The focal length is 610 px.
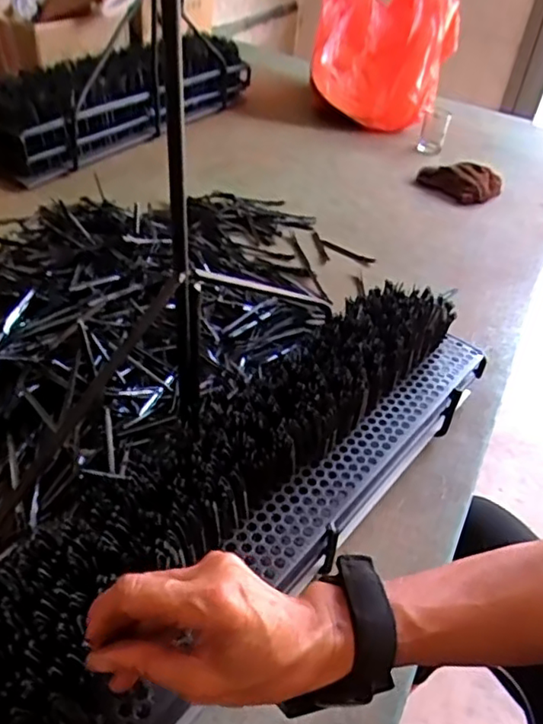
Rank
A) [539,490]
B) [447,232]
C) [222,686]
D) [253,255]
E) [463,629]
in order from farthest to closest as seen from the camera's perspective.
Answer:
[539,490], [447,232], [253,255], [463,629], [222,686]

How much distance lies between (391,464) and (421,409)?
0.06 metres

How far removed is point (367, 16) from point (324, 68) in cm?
11.8

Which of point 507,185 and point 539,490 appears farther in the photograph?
point 539,490

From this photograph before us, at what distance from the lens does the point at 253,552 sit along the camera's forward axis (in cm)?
43.3

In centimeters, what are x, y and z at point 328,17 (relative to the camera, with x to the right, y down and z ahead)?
(10.3, -60.2, 113.6)

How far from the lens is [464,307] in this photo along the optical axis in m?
0.81

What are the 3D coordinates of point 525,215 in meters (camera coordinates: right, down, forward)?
(0.440, -0.252, 1.063)

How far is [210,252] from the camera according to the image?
0.83 metres

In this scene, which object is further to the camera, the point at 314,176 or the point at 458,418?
the point at 314,176

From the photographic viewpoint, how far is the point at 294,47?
1.83 meters

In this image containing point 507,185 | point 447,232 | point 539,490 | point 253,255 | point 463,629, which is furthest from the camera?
point 539,490

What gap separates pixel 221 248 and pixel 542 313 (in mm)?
1029

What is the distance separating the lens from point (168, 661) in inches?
11.15

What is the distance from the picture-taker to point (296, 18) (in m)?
1.77

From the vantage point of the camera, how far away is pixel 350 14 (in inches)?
45.44

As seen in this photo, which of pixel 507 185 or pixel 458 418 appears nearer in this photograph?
pixel 458 418

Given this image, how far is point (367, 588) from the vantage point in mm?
320

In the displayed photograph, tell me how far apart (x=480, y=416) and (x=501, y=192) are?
0.59m

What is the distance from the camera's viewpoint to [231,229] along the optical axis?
889 mm

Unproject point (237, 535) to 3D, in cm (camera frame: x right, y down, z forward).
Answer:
(-2.5, 12.8, 44.2)

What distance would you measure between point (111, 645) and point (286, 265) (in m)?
0.62

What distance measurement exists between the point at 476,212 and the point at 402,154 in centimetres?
20.5
